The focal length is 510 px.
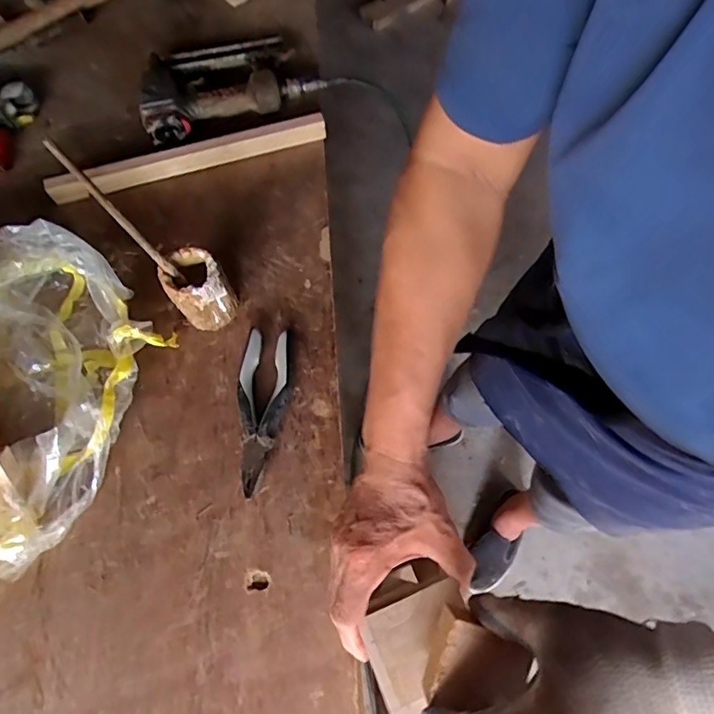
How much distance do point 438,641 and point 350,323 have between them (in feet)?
3.321

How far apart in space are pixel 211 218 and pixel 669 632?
2.112 ft

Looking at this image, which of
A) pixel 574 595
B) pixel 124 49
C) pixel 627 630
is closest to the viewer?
pixel 627 630

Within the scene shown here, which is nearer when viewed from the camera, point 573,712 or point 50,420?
point 573,712

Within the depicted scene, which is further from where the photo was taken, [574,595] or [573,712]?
[574,595]

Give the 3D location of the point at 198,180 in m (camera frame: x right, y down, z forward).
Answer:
(-0.220, -0.245, 0.713)

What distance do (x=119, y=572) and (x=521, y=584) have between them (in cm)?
94.8

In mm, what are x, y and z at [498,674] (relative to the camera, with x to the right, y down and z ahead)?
(94, 212, 338)

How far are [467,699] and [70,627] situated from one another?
16.13 inches

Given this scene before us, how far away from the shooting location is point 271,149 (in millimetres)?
708

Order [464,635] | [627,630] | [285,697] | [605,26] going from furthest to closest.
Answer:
[285,697] → [464,635] → [627,630] → [605,26]

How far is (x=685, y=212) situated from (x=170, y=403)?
0.535m

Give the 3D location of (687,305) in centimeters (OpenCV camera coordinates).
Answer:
(16.4, -2.5, 25.4)

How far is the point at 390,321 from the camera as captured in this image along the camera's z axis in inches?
15.90

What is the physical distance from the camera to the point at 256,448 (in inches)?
22.30

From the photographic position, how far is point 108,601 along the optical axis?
1.726ft

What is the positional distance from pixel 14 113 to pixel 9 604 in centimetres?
62.7

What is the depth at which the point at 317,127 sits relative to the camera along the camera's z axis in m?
0.701

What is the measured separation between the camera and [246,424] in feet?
1.881

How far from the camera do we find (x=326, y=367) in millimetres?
618

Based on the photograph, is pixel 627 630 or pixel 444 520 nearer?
pixel 627 630

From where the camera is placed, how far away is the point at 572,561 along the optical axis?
1192 mm

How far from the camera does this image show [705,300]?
0.244 metres
